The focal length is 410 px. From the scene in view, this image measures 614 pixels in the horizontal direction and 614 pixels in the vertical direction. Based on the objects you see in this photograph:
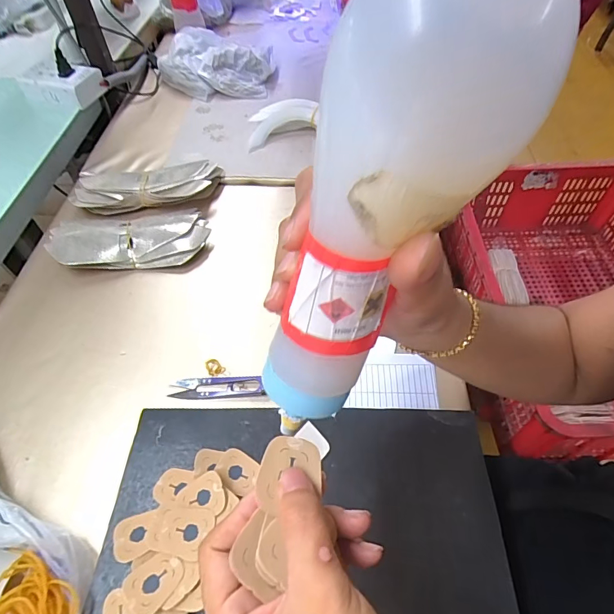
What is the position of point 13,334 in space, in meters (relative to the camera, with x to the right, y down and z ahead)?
(-0.330, 0.031, 0.460)

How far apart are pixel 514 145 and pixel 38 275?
534 mm

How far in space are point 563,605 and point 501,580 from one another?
0.069m

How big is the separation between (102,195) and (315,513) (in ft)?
1.747

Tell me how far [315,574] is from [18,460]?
33.9cm

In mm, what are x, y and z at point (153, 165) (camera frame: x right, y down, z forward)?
(-238, -219, 637)

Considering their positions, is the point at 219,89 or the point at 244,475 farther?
the point at 219,89

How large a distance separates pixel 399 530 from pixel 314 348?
8.98 inches

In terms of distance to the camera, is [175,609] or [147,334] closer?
[175,609]

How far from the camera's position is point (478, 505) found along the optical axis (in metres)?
0.326

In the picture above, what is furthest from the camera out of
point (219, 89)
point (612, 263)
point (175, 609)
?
point (612, 263)

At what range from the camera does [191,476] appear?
335mm

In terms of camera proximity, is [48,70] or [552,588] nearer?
[552,588]

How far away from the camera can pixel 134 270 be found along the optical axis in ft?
1.659

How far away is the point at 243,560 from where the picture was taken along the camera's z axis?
0.176m

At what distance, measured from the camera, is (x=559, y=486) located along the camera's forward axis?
1.272ft

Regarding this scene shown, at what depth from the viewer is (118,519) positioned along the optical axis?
0.323m

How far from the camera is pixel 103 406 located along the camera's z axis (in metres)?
0.407

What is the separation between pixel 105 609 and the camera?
0.931ft

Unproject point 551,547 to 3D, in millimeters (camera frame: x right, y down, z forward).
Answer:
(206, 203, 346)

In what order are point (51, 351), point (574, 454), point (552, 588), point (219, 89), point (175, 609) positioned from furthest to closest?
point (219, 89), point (574, 454), point (51, 351), point (552, 588), point (175, 609)

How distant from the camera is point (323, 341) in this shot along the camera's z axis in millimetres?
164

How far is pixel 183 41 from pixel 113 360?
24.67 inches
